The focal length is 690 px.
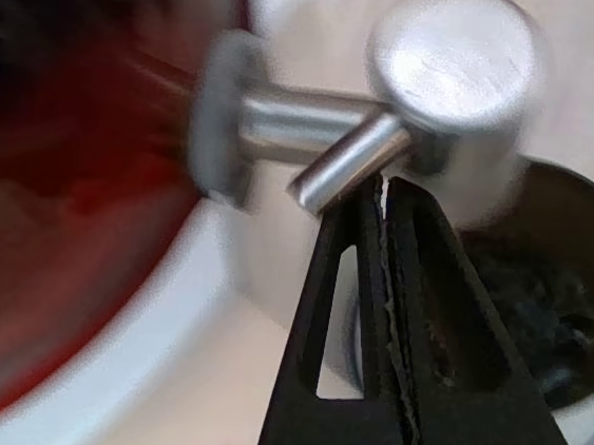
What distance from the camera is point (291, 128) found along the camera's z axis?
129mm

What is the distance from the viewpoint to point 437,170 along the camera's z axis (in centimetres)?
11.6

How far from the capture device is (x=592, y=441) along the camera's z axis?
12.90 inches

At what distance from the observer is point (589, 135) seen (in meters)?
0.384

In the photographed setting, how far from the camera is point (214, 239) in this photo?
14.2 cm
